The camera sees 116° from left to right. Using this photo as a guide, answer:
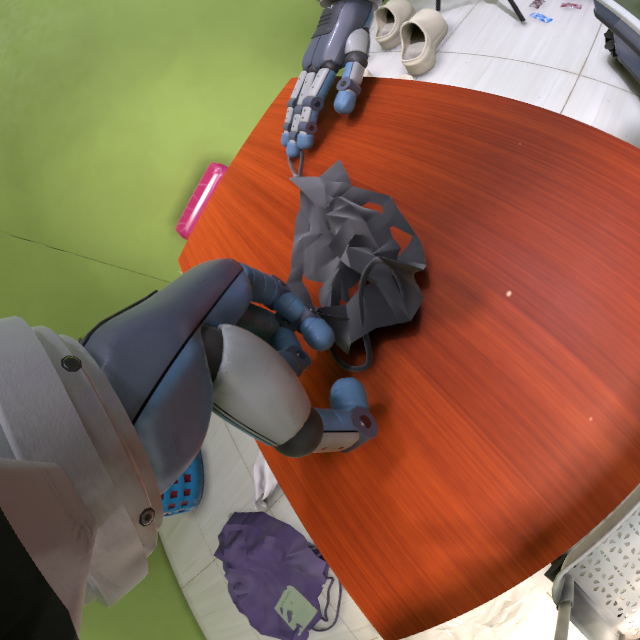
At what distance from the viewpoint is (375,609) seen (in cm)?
12.3

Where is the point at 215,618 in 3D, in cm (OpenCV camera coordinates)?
(-37.3, 106.7, 72.1)

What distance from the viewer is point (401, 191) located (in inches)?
6.87

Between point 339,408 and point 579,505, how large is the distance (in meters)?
0.113

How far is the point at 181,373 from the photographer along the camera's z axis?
0.064m

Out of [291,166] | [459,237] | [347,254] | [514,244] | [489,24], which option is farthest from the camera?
[489,24]

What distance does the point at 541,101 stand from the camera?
40.4 cm

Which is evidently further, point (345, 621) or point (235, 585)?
point (235, 585)

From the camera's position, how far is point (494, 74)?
1.568ft

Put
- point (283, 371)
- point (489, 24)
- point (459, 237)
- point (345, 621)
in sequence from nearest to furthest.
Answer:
point (283, 371) < point (459, 237) < point (345, 621) < point (489, 24)

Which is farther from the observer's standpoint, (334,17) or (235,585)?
(235,585)

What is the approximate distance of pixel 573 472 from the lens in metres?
0.088

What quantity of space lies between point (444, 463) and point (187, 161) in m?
0.884

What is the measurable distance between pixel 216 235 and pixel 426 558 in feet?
1.114

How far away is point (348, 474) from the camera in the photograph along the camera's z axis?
159 millimetres

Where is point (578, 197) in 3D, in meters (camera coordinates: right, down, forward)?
(0.120, -0.057, 0.104)

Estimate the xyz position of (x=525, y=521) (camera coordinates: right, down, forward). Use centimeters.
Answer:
(8.7, 8.6, 9.4)

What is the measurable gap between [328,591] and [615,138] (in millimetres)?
793

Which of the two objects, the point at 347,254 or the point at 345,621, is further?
the point at 345,621

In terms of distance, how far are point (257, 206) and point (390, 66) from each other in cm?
80.6

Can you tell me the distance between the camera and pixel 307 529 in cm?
16.8

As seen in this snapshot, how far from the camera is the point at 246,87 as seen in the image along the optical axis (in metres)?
0.678

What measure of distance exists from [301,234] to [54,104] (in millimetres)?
790
